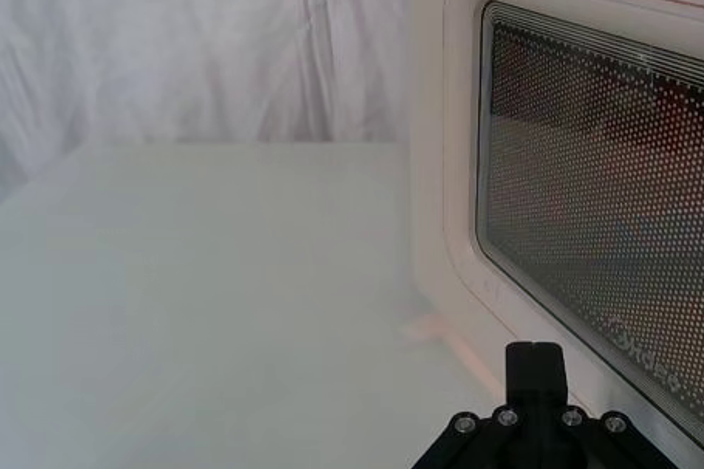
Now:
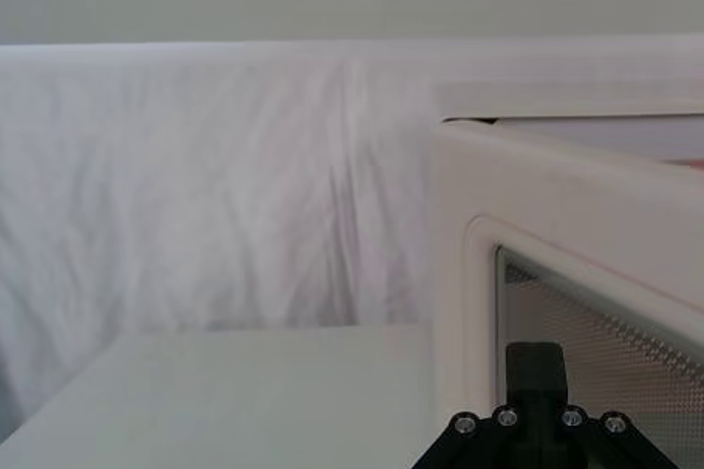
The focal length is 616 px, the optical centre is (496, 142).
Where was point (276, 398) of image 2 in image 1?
[246, 203]
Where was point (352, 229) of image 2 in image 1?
[326, 45]
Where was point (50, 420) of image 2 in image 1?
[8, 215]
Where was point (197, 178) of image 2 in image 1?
out of view
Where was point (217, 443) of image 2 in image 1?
[184, 240]
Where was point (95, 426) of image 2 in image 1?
[56, 222]
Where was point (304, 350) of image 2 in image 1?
[276, 162]
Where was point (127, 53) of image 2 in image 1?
out of view
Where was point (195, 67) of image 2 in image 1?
out of view
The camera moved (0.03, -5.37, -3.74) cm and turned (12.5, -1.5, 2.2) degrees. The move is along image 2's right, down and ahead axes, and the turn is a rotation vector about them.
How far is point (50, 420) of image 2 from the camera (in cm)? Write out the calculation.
Same point in image 1: (8, 215)
Lens distortion: too large to triangulate
Depth ≈ 49.3 cm
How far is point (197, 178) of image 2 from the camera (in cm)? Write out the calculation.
Same point in image 1: out of view, so can't triangulate
Depth ≈ 68.0 cm
